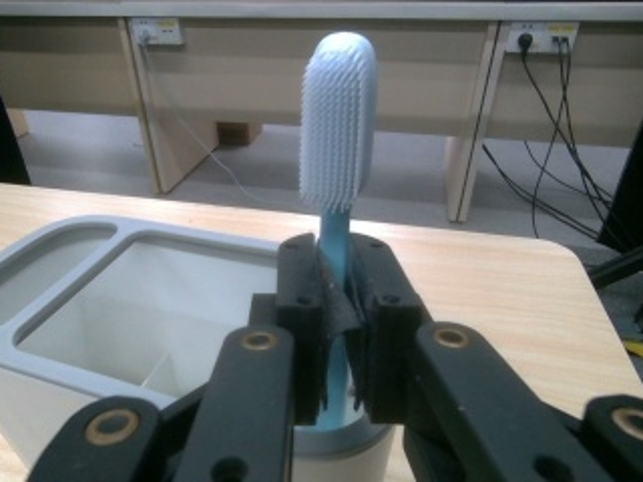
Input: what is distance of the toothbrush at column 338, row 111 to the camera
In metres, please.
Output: ~0.08 meters
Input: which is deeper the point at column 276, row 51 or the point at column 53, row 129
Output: The point at column 53, row 129
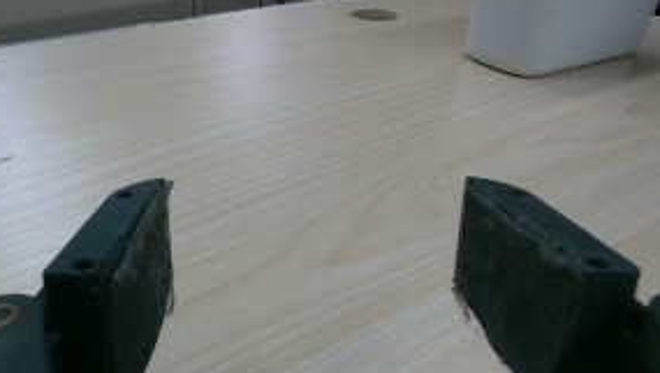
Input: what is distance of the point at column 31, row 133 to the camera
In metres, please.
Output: ~0.26 meters
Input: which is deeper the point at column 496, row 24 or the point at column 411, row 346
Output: The point at column 496, row 24
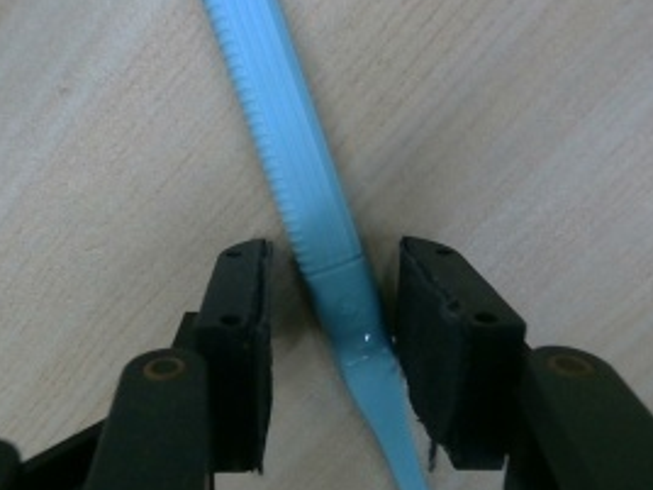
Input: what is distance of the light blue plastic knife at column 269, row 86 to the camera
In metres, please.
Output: ~0.09 meters
